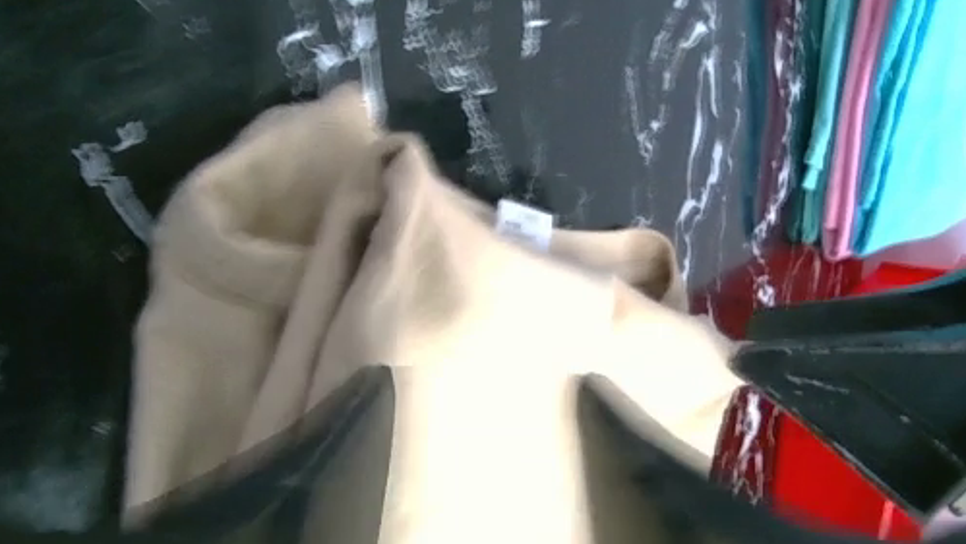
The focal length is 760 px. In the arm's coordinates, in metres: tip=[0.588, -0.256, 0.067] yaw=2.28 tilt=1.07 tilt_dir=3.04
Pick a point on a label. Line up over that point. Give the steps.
Label: at (521, 221)
Spot straight below the gripper: (394, 365)
Error right in the image ≈ 0.068 m
Error up in the image ≈ 0.023 m
Image right, in the arm's axes = (cos(yaw), sin(yaw)) = (cos(2.28), sin(2.28)) = (-0.651, 0.759)
Image up, in the arm's axes = (-sin(yaw), cos(yaw)) = (-0.759, -0.651)
Move = error right * image right + error up * image up = 0.068 * (-0.651, 0.759) + 0.023 * (-0.759, -0.651) = (-0.062, 0.037) m
Goal = tip + move = (0.588, -0.256) + (-0.062, 0.037) = (0.526, -0.219) m
Length of the move = sqrt((-0.062)^2 + 0.037^2) = 0.072 m
Lined up before moving (within 0.02 m)? 0.072 >= 0.02, so no
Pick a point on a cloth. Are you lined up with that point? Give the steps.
Cloth: at (918, 169)
Spot straight below the gripper: (394, 365)
Error right in the image ≈ 0.435 m
Error up in the image ≈ 0.028 m
Image right, in the arm's axes = (cos(yaw), sin(yaw)) = (cos(2.28), sin(2.28)) = (-0.651, 0.759)
Image up, in the arm's axes = (-sin(yaw), cos(yaw)) = (-0.759, -0.651)
Move = error right * image right + error up * image up = 0.435 * (-0.651, 0.759) + 0.028 * (-0.759, -0.651) = (-0.304, 0.312) m
Goal = tip + move = (0.588, -0.256) + (-0.304, 0.312) = (0.284, 0.056) m
Length of the move = sqrt((-0.304)^2 + 0.312^2) = 0.436 m
Lined up (within 0.02 m)? 0.436 >= 0.02, so no
